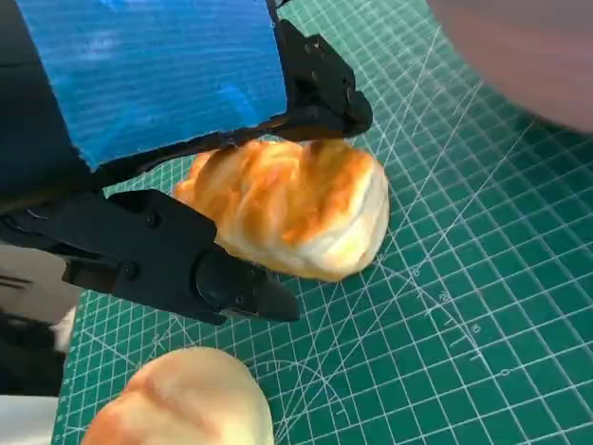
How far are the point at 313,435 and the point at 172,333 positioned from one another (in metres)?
0.096

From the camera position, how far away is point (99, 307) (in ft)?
0.776

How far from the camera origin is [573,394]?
4.45 inches

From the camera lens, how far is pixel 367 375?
0.470ft

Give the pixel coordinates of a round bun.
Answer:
(178, 406)

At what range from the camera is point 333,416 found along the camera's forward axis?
0.462ft

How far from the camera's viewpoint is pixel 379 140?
207 mm

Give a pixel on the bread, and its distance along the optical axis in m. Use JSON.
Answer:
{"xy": [292, 207], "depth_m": 0.145}

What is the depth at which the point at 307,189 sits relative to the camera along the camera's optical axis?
14.5cm

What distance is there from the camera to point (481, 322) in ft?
0.443

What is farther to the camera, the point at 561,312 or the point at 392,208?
the point at 392,208

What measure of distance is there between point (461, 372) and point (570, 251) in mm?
59

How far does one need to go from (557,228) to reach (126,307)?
8.86 inches

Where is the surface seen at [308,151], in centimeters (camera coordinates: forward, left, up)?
(15.1, -0.5, 2.9)

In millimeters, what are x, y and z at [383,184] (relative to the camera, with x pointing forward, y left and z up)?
(154, -36, 16)

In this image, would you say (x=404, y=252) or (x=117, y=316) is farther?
(x=117, y=316)

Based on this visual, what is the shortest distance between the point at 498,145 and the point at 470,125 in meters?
0.020

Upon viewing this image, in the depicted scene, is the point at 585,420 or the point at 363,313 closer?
the point at 585,420

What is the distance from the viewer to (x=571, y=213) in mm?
141
